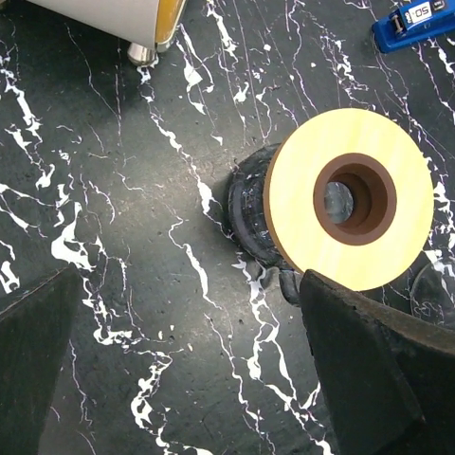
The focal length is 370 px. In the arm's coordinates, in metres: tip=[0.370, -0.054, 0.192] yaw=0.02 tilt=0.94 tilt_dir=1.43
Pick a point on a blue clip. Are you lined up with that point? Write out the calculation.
Blue clip: at (419, 21)
Where the gripper would land if lowered vertically: (146, 262)
Gap right in the picture: about 0.245 m
Gap up in the picture: about 0.225 m
Picture right, in the arm's axes = (cos(yaw), sin(yaw)) = (cos(0.02), sin(0.02)) = (1.000, 0.020)
Picture up, in the arm's axes = (-sin(yaw), cos(yaw)) = (-0.020, 1.000)
Move = gap right * picture right + gap up * picture up = 0.245 * (1.000, 0.020) + 0.225 * (-0.020, 1.000) = (0.240, 0.230) m
New position = tip + move = (0.370, -0.054) + (0.240, 0.230) = (0.610, 0.176) m
Distance to move = sqrt(0.240^2 + 0.230^2) = 0.332 m
Lined up (within 0.02 m)? 0.332 >= 0.02, so no
